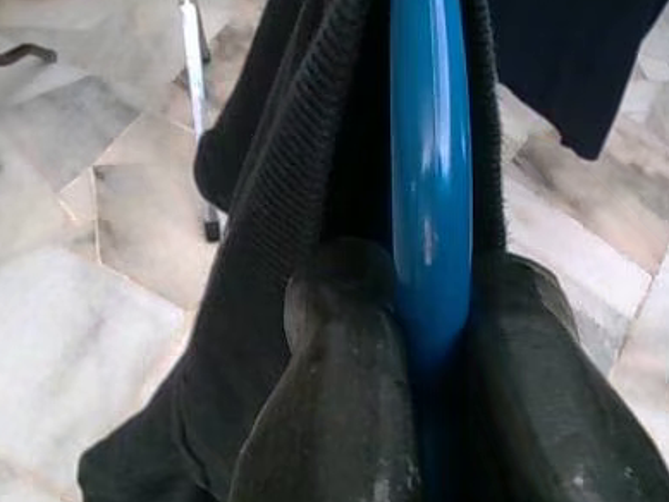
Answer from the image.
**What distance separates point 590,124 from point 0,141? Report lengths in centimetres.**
The distance is about 95.2 cm.

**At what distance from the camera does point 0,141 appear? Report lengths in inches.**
Somewhere near 45.3 in.

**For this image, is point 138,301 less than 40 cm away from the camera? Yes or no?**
No.

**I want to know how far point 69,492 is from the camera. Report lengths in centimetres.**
Somewhere near 81.7 cm.

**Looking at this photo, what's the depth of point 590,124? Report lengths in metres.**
Approximately 1.096 m.

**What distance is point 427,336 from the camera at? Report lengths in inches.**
About 3.0 in from the camera.

